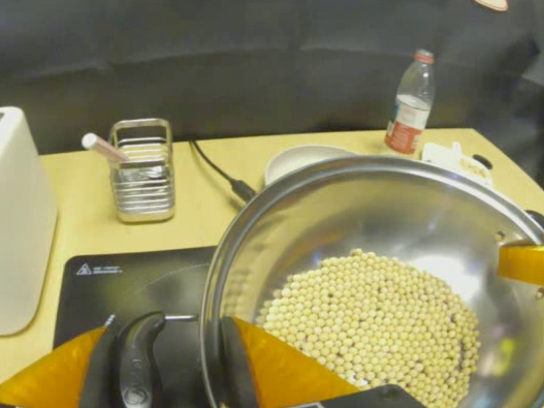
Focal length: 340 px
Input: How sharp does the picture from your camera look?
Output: Somewhat soft and grainy
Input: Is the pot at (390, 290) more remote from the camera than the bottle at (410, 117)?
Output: No.
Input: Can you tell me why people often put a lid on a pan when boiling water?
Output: A lid keeps heat and steam in, so the water boils faster.
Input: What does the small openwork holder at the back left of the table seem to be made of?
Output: Shiny metal wire
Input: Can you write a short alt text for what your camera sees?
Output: A robot gripper's view of a shiny round pan holding many small pale beads or beans, on a table with a black cooktop and a bottle.
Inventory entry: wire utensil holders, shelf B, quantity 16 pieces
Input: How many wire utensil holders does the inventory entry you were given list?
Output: The entry lists 16 pieces.
